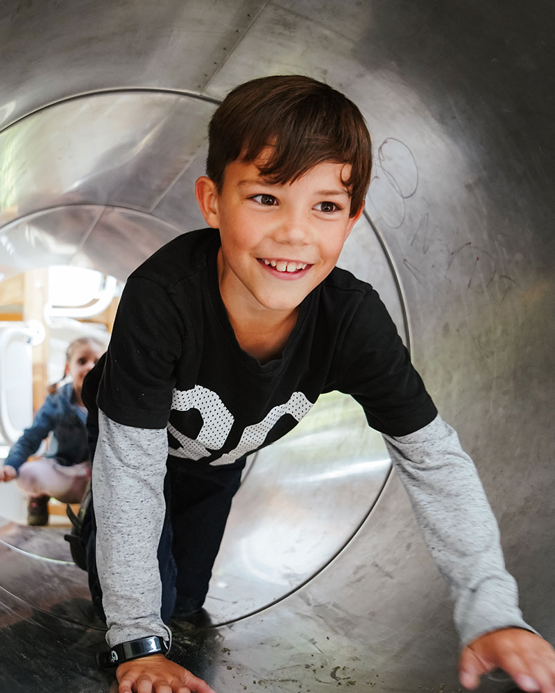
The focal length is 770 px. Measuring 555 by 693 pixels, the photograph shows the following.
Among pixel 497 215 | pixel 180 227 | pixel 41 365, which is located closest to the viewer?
pixel 497 215

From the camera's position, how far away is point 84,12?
3.72 ft

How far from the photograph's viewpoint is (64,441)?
1974mm

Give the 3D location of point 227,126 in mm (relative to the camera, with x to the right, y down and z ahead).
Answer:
(-60, -265, 927)

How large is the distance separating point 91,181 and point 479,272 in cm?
83

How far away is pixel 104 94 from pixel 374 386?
0.77 metres

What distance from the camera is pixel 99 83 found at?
1.35 meters

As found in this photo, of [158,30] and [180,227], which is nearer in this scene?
[158,30]

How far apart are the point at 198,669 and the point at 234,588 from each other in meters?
0.45

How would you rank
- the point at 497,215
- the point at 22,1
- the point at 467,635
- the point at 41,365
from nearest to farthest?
1. the point at 467,635
2. the point at 22,1
3. the point at 497,215
4. the point at 41,365

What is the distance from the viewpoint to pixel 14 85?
3.82 feet

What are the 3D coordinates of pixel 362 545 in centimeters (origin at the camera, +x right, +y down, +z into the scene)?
(16, 38, 145)

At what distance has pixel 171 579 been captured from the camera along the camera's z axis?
1.26 m

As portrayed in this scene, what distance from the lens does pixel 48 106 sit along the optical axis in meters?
1.34

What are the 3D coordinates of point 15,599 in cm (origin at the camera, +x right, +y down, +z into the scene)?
(-41, 40, 121)

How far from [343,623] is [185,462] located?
0.38 metres

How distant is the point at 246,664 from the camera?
1.13 m

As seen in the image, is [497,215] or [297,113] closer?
[297,113]

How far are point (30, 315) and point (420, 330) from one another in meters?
1.06

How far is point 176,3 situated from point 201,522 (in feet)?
2.87

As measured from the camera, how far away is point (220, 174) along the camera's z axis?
940mm

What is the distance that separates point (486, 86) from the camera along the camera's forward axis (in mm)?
1158

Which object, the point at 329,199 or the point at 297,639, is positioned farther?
the point at 297,639
